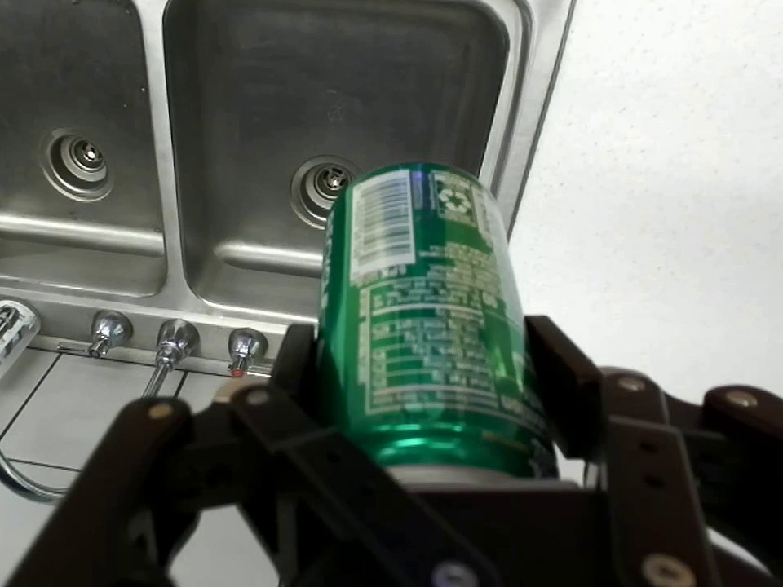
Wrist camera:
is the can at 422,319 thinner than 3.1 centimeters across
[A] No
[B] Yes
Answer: A
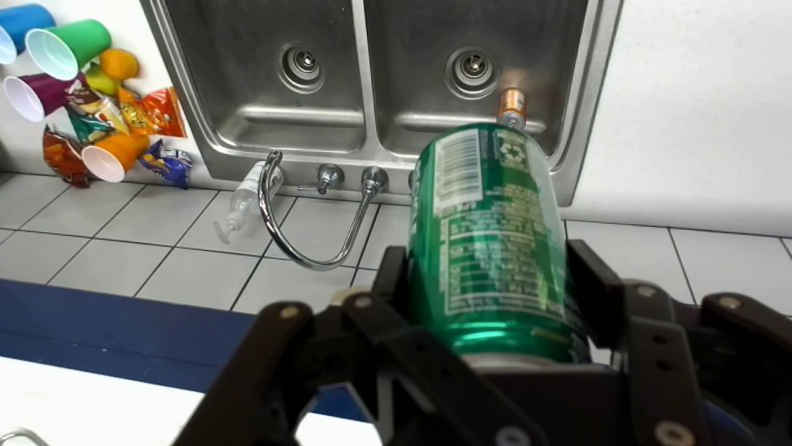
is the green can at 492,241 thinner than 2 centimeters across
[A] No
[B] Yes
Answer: A
